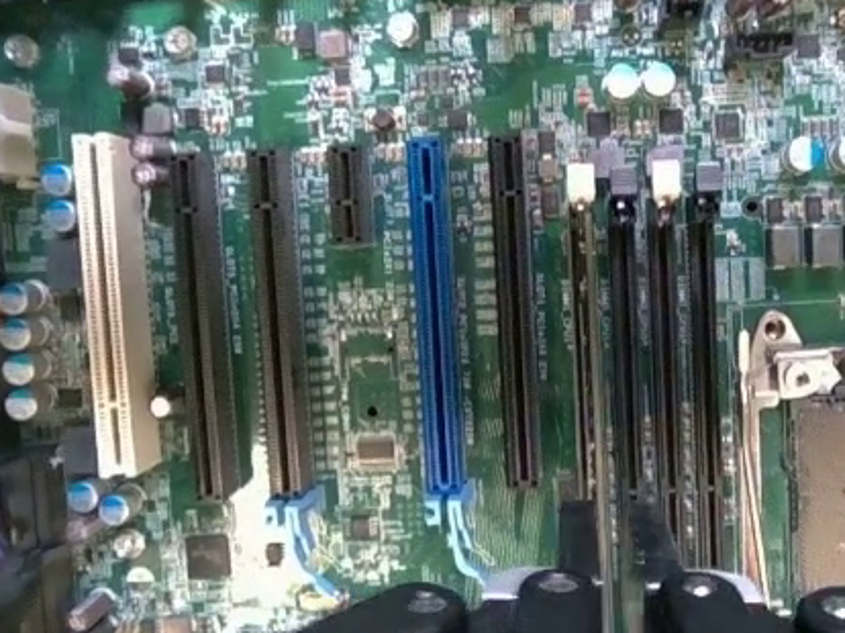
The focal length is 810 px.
Prompt: Which way, leftward or rightward in the camera's view, must the white socket near (109, 309) be slid to knock into the ram?
A) rightward
B) leftward
Response: A) rightward

Prompt: Turning the picture 90 degrees clockwise into portrait, which half would hold the ram, the top or bottom?
A) bottom
B) top
Response: A) bottom

Prompt: To line the white socket near (109, 309) up horizontally with the blue socket near (431, 317) in the image, which way should it not slide, left or right?
A) left
B) right
Response: A) left

